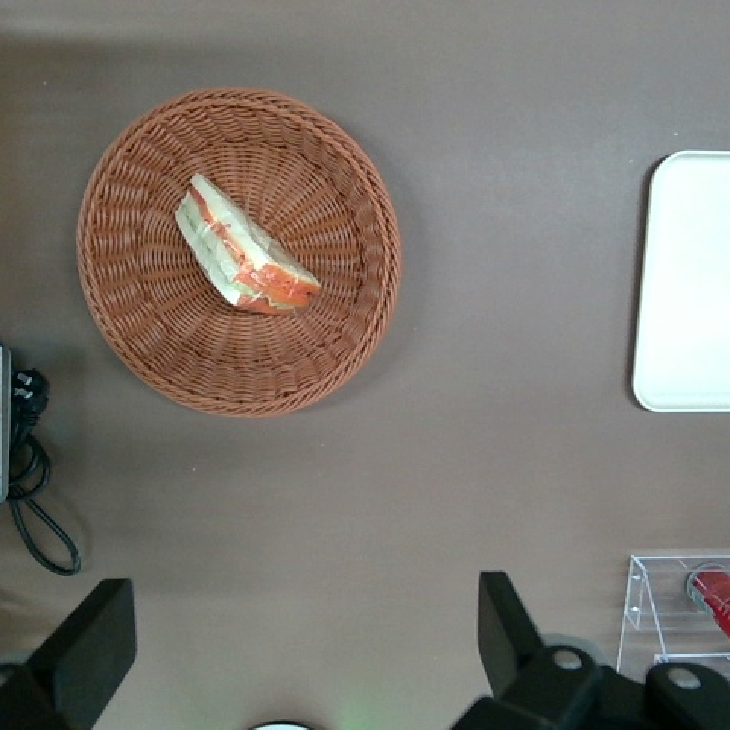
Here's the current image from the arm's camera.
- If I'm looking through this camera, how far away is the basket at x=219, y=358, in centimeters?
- Its depth is about 59.3 centimeters.
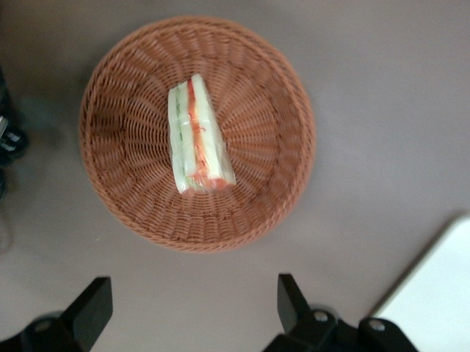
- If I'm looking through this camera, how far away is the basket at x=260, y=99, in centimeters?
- Its depth is about 38.2 centimeters.
